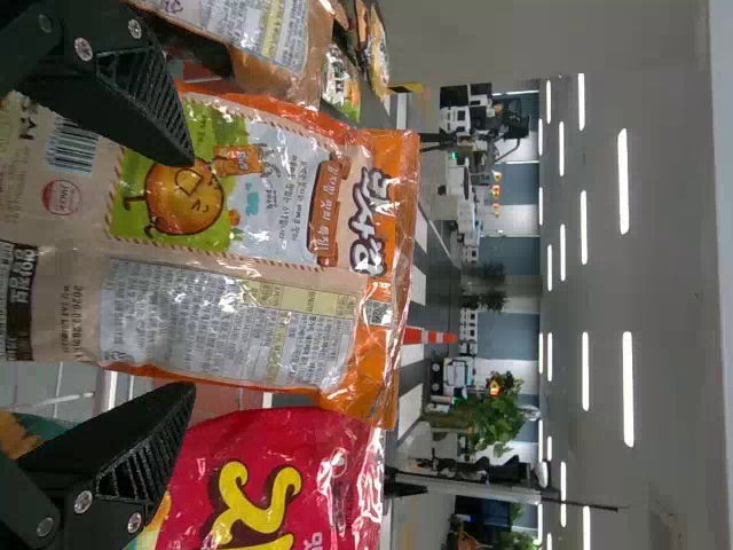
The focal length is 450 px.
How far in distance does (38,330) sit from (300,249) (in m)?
0.115

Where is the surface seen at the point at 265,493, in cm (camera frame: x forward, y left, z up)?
(21.9, 5.2, -10.8)

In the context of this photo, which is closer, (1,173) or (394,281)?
(1,173)

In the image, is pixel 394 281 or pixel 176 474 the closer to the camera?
pixel 176 474

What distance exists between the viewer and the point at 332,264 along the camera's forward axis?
22.5 centimetres

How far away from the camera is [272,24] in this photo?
24.5 cm

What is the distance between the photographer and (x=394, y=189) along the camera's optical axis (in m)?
0.254

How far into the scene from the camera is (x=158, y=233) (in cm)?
19.5

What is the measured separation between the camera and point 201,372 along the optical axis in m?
0.216

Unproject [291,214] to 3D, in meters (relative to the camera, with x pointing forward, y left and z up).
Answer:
(0.216, 0.038, 0.028)

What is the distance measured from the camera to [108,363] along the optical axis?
206 mm

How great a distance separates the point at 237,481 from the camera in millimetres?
213

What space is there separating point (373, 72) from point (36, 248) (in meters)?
1.442

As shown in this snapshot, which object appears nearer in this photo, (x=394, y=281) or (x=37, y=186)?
(x=37, y=186)

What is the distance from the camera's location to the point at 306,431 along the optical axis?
24.3 cm

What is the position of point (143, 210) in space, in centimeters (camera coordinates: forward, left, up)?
(19.2, 9.8, 2.7)

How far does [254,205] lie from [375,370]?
0.106m

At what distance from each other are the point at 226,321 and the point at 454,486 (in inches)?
146.74

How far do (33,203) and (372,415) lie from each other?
0.617 ft

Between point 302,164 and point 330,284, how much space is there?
6.1 centimetres

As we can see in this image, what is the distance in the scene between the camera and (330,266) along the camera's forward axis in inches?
8.82
